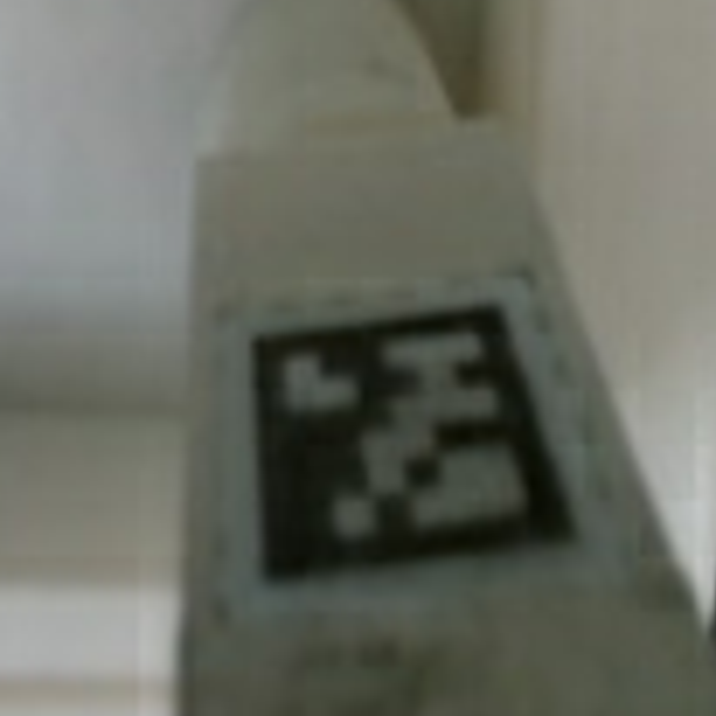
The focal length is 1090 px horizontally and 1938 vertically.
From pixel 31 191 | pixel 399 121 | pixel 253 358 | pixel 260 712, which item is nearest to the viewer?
pixel 260 712

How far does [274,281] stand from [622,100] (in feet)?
0.14

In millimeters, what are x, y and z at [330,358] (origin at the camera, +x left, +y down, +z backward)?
(2, 0, -83)

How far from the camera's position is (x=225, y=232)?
0.310 feet

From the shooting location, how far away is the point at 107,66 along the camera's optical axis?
132 millimetres

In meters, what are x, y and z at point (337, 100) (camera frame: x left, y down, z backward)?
(0.002, -0.015, -0.111)

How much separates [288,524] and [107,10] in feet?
0.23

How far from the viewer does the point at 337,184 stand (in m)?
0.10

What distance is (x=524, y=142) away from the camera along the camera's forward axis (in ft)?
0.39

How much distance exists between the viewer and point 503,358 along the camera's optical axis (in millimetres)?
82

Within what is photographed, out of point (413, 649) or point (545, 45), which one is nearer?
point (413, 649)

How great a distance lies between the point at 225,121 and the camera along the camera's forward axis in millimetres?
125

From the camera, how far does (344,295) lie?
0.09 meters

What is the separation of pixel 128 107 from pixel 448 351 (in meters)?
0.06

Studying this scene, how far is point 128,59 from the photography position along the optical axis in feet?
0.43

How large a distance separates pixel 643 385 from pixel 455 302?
0.04 m

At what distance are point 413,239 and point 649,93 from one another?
0.04 metres

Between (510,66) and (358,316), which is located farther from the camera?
(510,66)

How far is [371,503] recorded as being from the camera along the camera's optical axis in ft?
0.24

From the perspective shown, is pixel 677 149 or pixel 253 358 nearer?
pixel 253 358

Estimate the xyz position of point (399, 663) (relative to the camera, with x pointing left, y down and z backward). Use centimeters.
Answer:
(-0.2, 1.0, -6.4)

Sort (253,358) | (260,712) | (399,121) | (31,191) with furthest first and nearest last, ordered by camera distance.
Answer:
(31,191), (399,121), (253,358), (260,712)

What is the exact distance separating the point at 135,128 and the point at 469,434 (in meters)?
0.07
